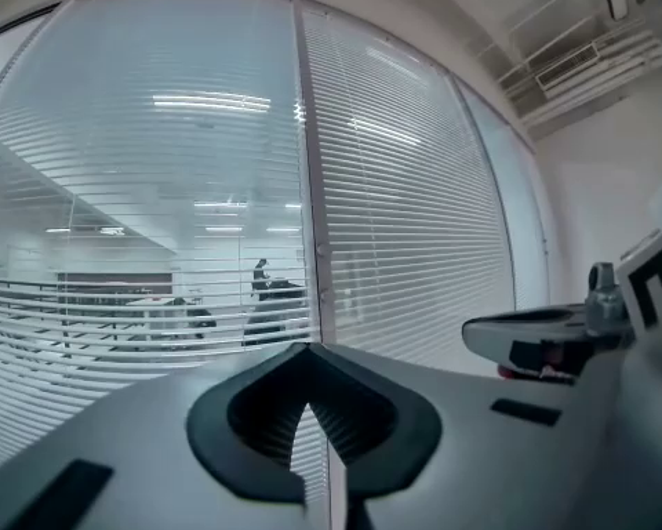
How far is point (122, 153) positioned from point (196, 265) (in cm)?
29.1

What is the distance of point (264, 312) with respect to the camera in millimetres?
388

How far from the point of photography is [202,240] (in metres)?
0.344

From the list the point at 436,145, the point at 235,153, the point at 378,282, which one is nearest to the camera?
the point at 235,153

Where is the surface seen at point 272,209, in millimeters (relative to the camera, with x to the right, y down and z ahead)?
(-121, -117, 411)

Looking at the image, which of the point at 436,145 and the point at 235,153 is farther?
the point at 436,145

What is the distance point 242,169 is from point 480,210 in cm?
95.2

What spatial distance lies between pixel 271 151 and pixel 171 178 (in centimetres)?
22.3

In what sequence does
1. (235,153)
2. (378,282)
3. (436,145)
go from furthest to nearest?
(436,145), (378,282), (235,153)

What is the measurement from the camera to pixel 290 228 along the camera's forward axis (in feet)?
1.394

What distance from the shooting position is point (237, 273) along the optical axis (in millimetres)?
372

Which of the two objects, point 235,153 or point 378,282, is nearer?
point 235,153

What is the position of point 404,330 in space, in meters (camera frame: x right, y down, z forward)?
(0.197, 0.175, 0.539)

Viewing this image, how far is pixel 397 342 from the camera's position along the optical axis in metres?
0.526

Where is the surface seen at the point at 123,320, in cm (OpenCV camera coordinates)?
(-36.8, 11.1, 26.6)

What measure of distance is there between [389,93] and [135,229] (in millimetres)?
908

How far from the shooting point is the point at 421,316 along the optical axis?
571mm

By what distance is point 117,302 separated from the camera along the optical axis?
0.263 meters

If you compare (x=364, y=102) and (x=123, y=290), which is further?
(x=364, y=102)

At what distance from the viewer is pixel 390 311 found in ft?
1.716

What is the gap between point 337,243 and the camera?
464mm

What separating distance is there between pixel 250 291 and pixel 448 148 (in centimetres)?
93.7

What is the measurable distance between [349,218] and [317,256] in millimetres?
129
